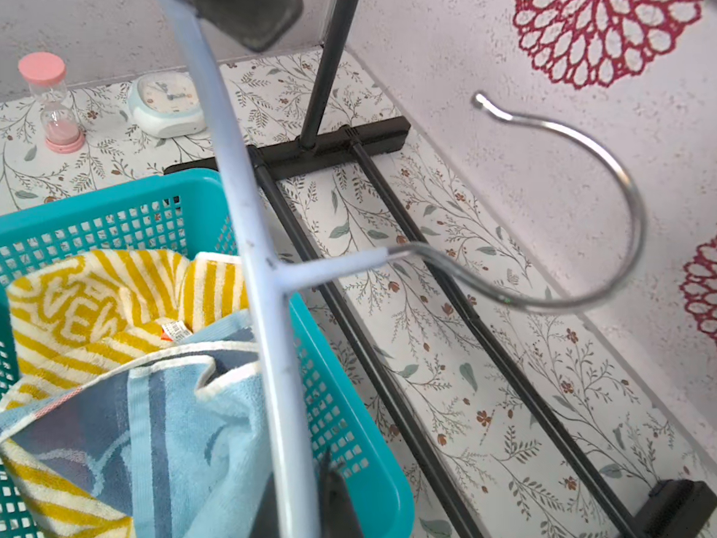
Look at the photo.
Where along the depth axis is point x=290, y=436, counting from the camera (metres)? 0.084 m.
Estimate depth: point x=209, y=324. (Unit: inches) 12.5 in.
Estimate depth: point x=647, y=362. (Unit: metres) 0.617 m.
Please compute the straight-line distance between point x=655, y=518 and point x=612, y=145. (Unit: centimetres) 39.7 cm.
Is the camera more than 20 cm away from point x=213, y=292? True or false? True.
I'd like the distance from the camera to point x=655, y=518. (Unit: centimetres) 47.6 cm.
